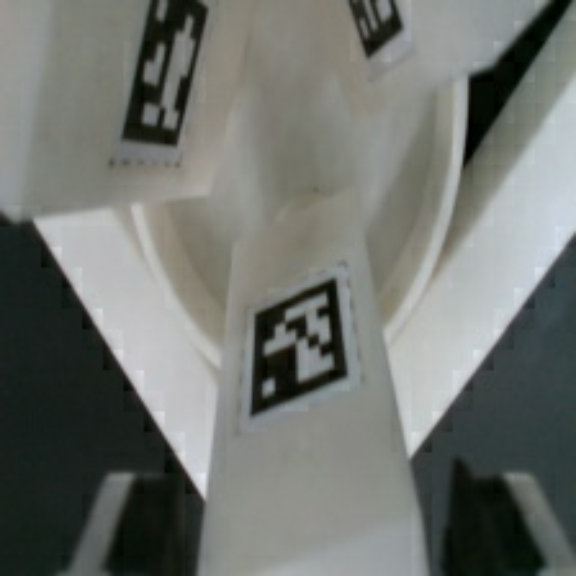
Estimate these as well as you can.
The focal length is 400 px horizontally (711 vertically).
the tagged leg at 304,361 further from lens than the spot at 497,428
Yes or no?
No
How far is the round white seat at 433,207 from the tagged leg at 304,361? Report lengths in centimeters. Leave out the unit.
6.0
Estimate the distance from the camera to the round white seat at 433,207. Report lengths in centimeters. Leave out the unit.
12.2
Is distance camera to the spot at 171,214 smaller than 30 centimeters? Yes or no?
Yes
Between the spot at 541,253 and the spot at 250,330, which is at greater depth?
spot at 541,253
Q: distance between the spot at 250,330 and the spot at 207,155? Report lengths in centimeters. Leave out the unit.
3.5
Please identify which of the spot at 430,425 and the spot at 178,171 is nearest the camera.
spot at 178,171
